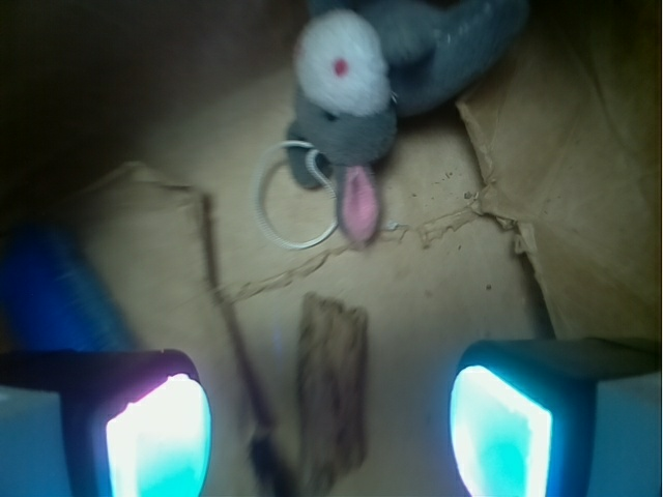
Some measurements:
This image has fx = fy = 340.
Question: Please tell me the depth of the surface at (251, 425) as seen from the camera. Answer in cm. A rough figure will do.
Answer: roughly 12 cm

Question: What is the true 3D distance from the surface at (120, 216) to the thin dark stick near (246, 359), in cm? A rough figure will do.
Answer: roughly 7 cm

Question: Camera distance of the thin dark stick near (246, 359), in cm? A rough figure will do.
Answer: roughly 13 cm

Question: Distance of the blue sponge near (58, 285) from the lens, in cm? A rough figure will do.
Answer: roughly 12 cm

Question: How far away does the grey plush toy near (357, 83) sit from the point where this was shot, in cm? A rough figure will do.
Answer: roughly 8 cm

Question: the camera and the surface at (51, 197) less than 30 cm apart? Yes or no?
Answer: yes

